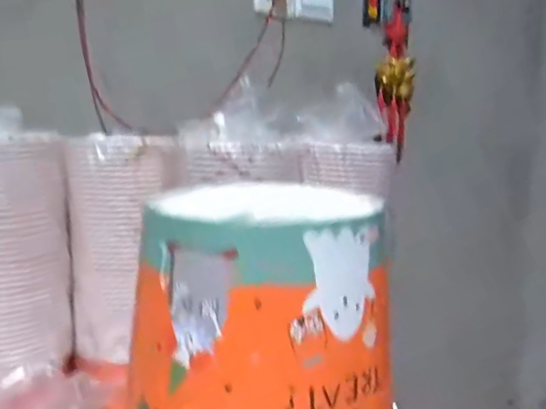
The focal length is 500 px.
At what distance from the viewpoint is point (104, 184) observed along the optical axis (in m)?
0.706

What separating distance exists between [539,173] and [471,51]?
38.2 cm

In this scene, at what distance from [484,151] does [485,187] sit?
0.114m

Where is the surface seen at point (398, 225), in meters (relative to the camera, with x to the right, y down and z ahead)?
(0.409, 0.070, 1.592)

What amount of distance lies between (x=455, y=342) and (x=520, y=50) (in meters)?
0.897

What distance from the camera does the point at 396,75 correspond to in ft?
3.545

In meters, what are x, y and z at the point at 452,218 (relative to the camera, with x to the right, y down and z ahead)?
(0.553, 0.043, 1.486)

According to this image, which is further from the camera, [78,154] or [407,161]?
[407,161]

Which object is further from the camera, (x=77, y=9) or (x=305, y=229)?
(x=77, y=9)

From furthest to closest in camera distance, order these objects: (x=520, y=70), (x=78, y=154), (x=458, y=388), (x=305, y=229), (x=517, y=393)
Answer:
(x=458, y=388)
(x=517, y=393)
(x=520, y=70)
(x=78, y=154)
(x=305, y=229)

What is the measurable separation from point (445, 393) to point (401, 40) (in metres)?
1.111

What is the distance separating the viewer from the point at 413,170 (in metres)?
1.495

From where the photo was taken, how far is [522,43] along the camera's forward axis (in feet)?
3.784

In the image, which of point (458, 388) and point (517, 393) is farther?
point (458, 388)

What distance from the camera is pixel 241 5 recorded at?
1193 millimetres

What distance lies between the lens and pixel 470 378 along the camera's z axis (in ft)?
4.895

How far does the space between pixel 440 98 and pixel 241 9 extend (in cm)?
65.2

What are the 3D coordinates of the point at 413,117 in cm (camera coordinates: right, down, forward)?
(43.3, -26.7, 148.7)

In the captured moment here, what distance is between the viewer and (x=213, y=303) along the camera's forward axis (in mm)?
228

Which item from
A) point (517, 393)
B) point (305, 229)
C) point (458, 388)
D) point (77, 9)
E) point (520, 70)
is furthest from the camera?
point (458, 388)

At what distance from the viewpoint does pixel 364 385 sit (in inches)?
9.60

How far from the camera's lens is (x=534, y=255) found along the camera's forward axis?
1.402 meters

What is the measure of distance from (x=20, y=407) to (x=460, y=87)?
1.257 meters
